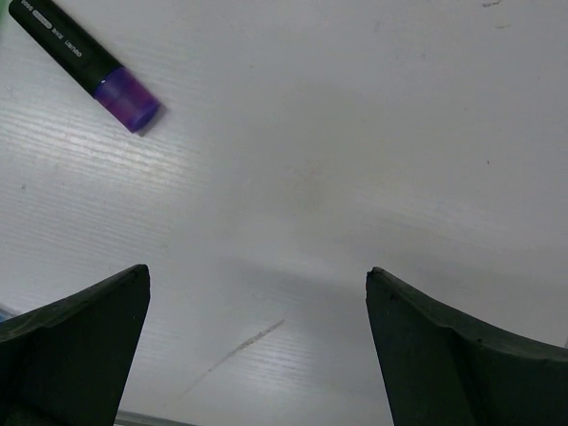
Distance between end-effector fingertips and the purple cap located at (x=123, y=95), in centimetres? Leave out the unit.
15.2

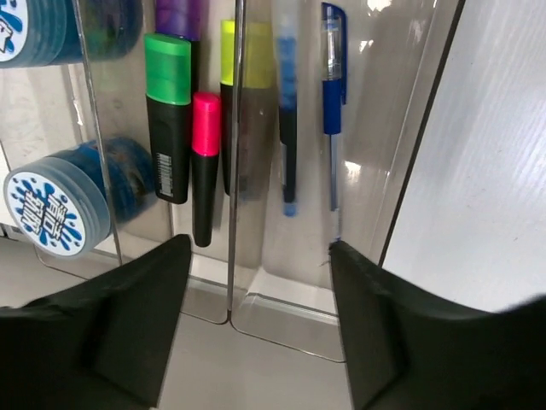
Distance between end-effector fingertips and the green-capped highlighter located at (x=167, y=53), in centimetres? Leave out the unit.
11.2

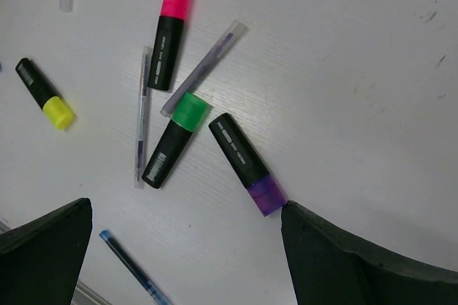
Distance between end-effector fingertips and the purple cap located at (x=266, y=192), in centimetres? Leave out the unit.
16.9

